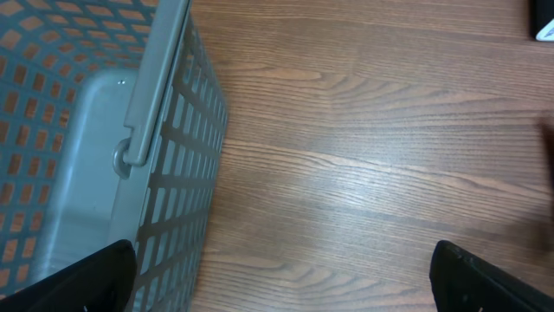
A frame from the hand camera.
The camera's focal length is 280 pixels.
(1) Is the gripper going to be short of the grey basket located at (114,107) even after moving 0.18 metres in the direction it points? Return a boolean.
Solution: true
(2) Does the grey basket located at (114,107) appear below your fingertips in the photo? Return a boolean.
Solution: false
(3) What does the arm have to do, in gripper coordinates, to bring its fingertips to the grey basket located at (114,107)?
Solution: 0.261 metres left; 0.053 metres down; 0.361 metres forward
